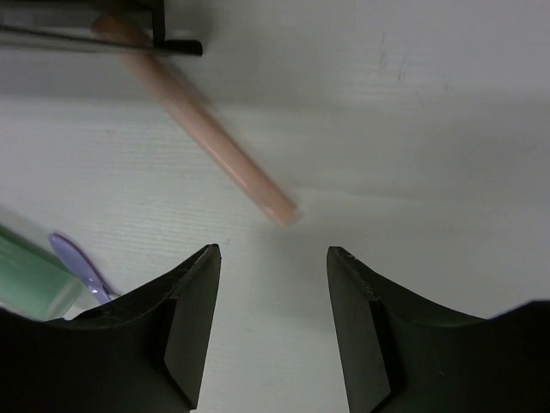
Question: Looking at this frame, how far are the fingertips from the peach stick at pixel 198,121? Reply in plain English.
Answer: Distance from the claw tips to the peach stick at pixel 198,121 is estimated at 7.3 cm.

